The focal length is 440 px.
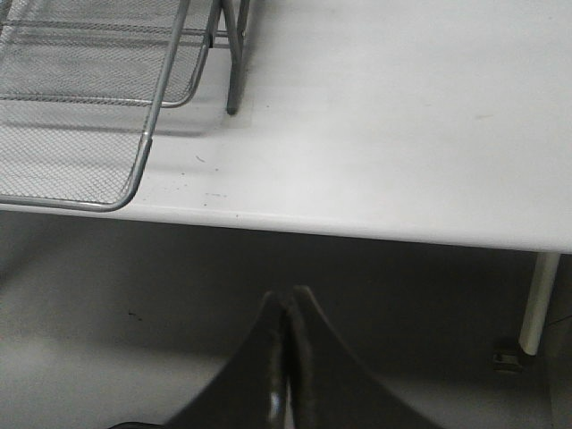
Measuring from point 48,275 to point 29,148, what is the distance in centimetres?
84.8

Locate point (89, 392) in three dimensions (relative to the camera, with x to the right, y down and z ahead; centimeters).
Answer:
(-45.3, 44.2, 104.0)

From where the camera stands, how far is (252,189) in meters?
0.41

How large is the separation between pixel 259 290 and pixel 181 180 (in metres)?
0.72

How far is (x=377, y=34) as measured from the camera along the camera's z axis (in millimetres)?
477

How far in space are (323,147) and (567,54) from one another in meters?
0.27

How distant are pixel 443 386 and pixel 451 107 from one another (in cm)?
73.9

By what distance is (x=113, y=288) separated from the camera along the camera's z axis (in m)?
1.14

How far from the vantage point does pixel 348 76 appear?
45.6 cm

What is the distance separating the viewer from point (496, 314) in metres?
1.00

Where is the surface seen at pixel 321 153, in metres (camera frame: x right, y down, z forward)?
(0.036, -0.049, 0.419)

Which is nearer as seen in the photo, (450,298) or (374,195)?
(374,195)

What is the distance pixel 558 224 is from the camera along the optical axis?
37.4cm

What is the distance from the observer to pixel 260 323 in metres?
0.09

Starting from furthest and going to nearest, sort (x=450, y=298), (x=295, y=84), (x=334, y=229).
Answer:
(x=450, y=298) > (x=295, y=84) > (x=334, y=229)

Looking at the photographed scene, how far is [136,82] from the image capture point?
462 millimetres

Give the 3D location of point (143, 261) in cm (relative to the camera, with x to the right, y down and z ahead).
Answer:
(-36.1, 14.8, 114.1)

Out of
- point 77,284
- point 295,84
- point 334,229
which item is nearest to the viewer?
point 334,229

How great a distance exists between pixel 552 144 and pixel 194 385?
0.90 m

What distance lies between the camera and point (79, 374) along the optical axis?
106.2 centimetres

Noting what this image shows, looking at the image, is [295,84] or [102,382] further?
[102,382]

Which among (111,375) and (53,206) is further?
(111,375)

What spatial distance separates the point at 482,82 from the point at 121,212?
371 millimetres
